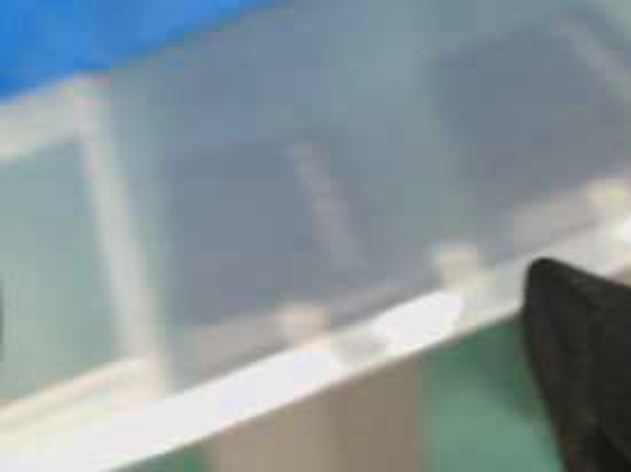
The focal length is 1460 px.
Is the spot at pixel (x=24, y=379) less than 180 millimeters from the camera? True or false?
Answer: false
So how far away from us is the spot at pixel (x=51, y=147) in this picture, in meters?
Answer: About 0.355 meters.
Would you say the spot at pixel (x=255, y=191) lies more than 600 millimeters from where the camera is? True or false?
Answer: false
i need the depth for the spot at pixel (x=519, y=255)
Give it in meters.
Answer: About 0.268 meters.
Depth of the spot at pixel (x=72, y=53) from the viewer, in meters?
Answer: Maybe 0.379 meters.
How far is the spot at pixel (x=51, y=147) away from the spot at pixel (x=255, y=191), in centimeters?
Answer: About 6.4 centimeters.
